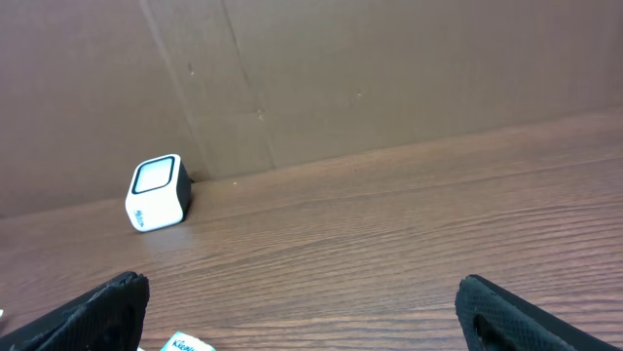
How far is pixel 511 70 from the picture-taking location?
535 mm

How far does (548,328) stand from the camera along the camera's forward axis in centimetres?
6.2

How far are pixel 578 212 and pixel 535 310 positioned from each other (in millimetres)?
373

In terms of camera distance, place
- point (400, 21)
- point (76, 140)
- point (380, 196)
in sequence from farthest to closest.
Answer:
point (76, 140) > point (400, 21) > point (380, 196)

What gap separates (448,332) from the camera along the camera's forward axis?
10.29 inches

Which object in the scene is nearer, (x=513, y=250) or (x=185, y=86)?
(x=513, y=250)

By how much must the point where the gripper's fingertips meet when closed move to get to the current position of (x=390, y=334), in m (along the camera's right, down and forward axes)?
(0.071, 0.105, 0.178)

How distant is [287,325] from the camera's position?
306 mm

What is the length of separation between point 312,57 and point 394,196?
0.281 m

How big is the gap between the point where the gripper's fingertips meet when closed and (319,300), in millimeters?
248

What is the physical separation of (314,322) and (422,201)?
225 mm

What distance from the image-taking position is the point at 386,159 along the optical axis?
1.873 ft

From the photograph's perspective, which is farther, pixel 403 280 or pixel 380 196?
pixel 380 196

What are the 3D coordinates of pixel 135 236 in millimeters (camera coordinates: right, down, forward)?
(-298, 107, 541)

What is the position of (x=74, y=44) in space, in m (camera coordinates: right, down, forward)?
(-0.434, -0.240, 0.578)

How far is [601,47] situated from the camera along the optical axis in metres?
0.508

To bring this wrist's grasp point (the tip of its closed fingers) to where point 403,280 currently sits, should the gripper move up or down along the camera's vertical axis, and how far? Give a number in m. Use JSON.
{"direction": "down", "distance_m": 0.073}

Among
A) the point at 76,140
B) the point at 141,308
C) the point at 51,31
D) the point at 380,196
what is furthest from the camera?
the point at 76,140

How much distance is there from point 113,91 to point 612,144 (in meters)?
0.842

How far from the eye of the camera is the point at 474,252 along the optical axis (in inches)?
13.04

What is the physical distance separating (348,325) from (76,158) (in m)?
0.714

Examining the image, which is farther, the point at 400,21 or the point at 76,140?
the point at 76,140

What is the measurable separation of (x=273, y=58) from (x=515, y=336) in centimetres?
55.7

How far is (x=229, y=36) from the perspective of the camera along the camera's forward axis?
1.791 feet

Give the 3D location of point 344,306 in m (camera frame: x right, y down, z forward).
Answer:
(0.035, 0.130, 0.310)

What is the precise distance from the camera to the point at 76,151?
0.691 meters

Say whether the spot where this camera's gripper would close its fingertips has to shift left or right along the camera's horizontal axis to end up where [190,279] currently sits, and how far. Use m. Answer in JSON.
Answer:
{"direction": "left", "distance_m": 0.152}
